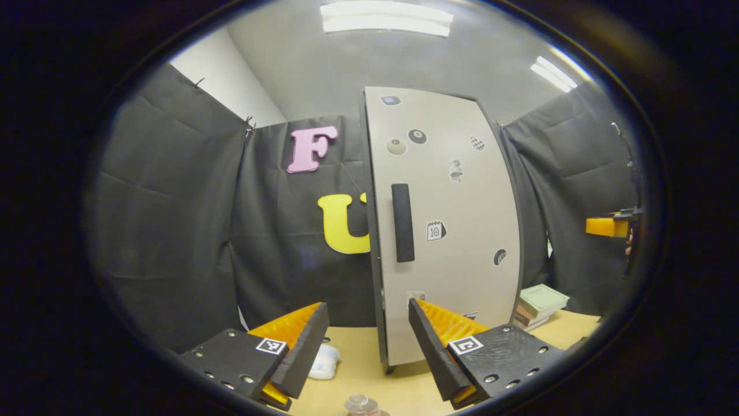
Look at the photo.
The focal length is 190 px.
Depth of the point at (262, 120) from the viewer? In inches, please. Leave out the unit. 68.9
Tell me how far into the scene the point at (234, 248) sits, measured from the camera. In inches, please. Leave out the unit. 30.6
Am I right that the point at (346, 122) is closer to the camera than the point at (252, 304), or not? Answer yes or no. no
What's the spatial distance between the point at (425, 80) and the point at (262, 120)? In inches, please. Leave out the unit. 82.9
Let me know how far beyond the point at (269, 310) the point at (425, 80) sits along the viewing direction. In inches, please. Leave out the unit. 35.7
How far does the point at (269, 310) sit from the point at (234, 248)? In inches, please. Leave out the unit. 16.8
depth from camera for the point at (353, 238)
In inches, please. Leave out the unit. 32.4
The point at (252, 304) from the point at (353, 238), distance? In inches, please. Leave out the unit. 28.8
